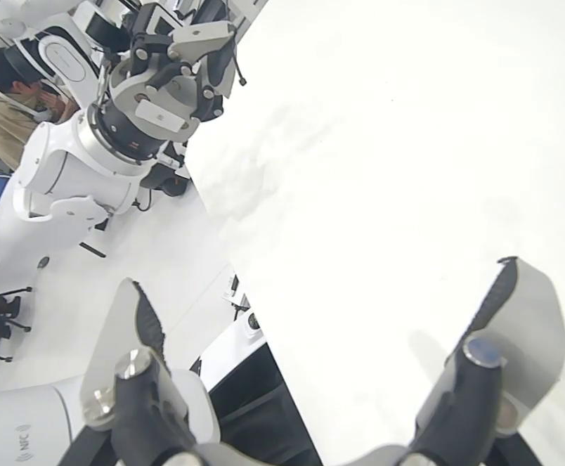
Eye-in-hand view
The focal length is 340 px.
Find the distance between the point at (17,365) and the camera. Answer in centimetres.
358cm
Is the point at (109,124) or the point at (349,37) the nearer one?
the point at (109,124)
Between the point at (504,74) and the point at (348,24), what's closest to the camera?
the point at (504,74)
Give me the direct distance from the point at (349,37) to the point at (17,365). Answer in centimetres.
467cm
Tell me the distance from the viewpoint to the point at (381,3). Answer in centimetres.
39cm
